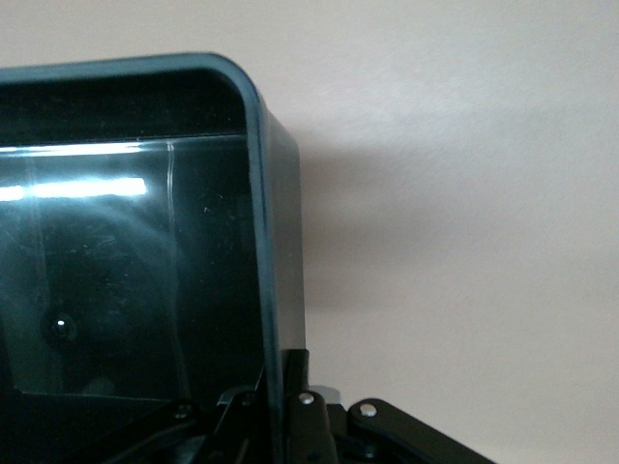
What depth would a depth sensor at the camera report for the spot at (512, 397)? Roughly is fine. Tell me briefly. Somewhere near 12 inches.
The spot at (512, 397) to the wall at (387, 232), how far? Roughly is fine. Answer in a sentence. I'd say 7 inches.
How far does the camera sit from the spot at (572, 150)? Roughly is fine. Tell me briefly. 10 inches, roughly.
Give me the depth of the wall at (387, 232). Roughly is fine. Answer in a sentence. It's about 11 inches away.
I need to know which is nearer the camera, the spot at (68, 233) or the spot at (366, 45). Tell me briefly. Looks like the spot at (68, 233).
